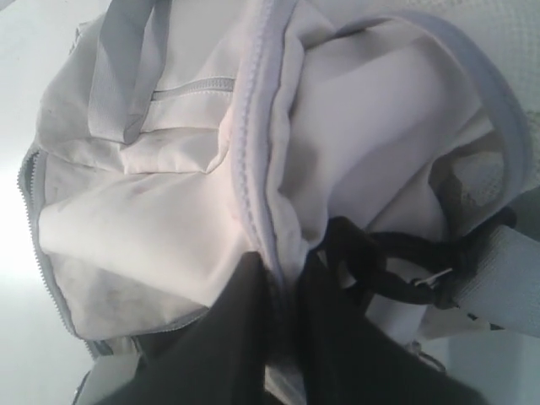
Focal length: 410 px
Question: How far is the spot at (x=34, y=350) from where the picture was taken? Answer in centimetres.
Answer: about 58.0 centimetres

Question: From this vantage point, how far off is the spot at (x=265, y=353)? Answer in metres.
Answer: about 0.101 metres

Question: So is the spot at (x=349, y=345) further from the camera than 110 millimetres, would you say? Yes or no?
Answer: no

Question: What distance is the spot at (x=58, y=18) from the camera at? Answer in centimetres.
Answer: about 53.8 centimetres

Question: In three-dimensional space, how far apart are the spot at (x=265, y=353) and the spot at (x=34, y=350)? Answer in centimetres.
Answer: about 60.9 centimetres

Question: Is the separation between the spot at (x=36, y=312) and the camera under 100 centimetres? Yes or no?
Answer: yes

